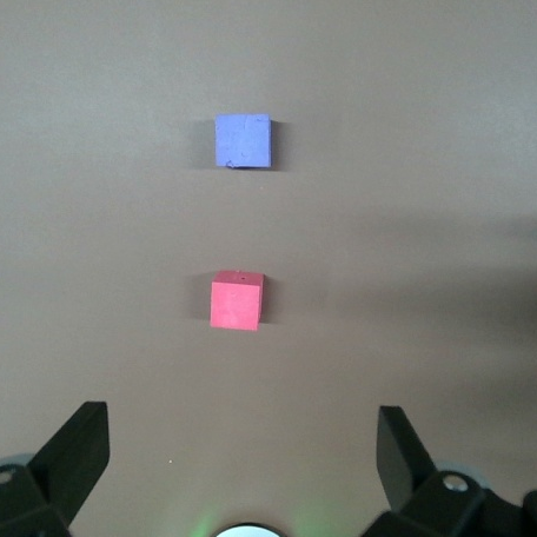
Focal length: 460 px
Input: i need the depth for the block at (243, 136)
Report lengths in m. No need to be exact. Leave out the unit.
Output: 0.52
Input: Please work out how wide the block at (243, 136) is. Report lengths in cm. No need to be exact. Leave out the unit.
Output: 6
